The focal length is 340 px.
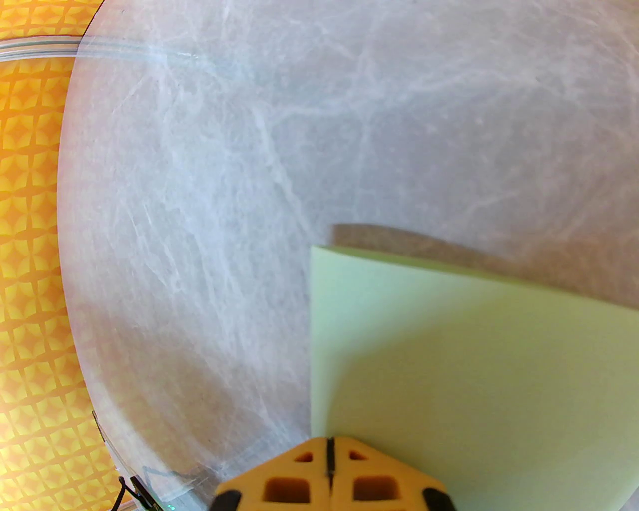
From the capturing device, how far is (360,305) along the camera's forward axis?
0.255 feet

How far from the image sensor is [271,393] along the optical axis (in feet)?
0.348

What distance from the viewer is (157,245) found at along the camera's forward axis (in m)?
0.140

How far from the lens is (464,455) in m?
0.067

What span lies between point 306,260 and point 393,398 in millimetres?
41

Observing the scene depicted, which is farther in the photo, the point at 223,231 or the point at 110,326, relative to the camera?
the point at 110,326

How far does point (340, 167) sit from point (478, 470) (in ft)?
0.270

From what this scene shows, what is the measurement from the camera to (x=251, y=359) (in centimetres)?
10.9

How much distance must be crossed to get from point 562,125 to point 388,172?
3.9 centimetres

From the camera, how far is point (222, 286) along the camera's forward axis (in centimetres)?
11.1

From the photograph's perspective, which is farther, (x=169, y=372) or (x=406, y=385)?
(x=169, y=372)

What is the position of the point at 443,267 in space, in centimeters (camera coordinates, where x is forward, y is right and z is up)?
(6.4, 2.4, 0.1)

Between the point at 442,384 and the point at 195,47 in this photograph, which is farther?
the point at 195,47

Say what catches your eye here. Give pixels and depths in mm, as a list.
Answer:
- paper (474, 375): 63 mm

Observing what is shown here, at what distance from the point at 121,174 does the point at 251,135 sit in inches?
4.87

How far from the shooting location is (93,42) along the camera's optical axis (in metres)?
0.235

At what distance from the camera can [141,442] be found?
0.252m

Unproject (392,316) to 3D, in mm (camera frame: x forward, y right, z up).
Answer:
(73, 15, -9)
